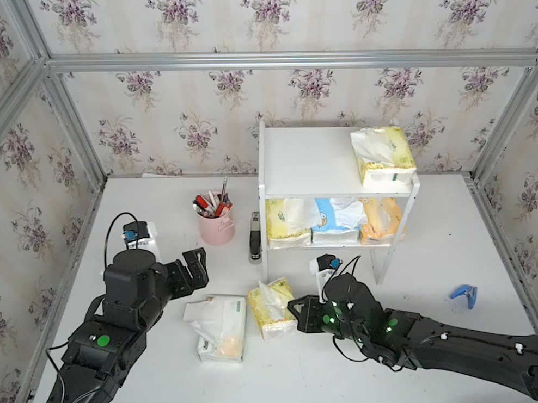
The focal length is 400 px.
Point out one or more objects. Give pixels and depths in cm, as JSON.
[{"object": "blue tissue pack", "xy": [329, 231], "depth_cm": 83.7}, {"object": "pink pen cup", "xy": [215, 231], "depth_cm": 100.9}, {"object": "pens in cup", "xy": [211, 206], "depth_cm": 102.3}]
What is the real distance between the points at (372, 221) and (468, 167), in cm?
59.3
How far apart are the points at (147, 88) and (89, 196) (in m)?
0.402
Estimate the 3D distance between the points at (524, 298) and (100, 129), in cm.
120.7
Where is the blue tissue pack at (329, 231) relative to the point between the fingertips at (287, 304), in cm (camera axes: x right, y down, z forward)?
8.8, -15.2, 1.1
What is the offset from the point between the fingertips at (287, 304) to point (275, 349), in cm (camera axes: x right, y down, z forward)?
-2.4, 11.1, 5.4
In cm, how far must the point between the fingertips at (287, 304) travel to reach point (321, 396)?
20.3
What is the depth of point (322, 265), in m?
0.763
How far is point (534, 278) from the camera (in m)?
1.032
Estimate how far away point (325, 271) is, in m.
0.754
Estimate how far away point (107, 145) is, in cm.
116.7
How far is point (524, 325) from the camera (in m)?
0.938
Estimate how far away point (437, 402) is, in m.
0.821
